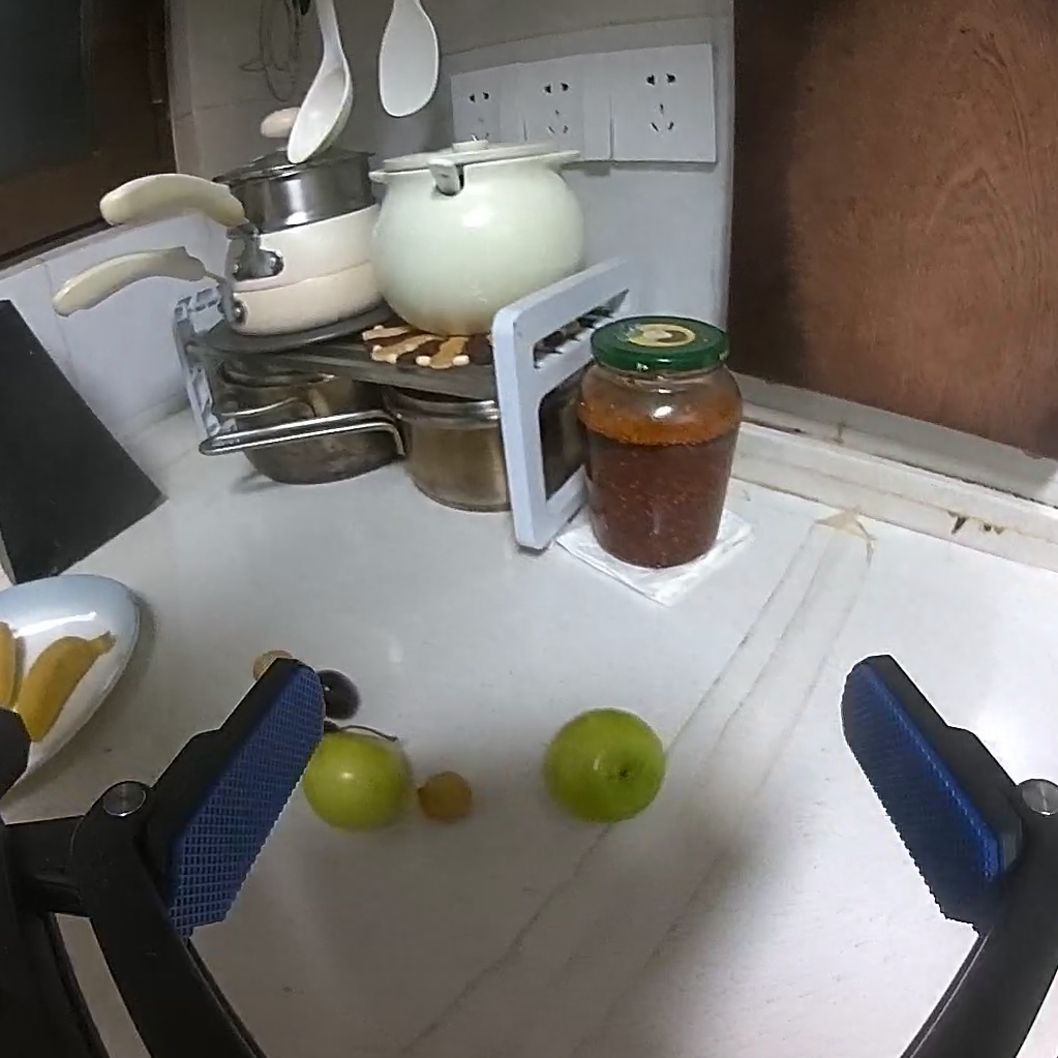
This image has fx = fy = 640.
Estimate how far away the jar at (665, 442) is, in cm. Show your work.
Actual size ≈ 8.8 cm
Opposite edges: (585, 442), (734, 442)
Size in the image = 734 - 585 = 149 px
Depth = focal length * actual size / size in the image = 640 * 8.8 / 149 = 37.8 cm
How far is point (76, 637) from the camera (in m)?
0.317
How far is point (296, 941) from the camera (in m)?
0.198
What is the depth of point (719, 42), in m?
0.360
